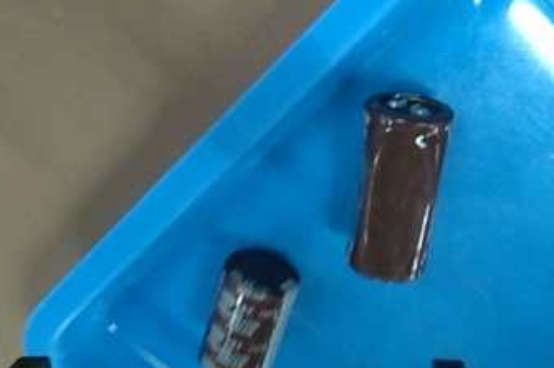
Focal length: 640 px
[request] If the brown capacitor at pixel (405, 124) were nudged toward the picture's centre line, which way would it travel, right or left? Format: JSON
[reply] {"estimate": "left"}
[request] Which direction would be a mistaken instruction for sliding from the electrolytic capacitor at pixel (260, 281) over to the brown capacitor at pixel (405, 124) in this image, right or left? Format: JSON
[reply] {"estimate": "left"}
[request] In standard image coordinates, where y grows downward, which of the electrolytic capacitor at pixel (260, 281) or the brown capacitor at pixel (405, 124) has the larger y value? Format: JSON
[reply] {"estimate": "the electrolytic capacitor"}
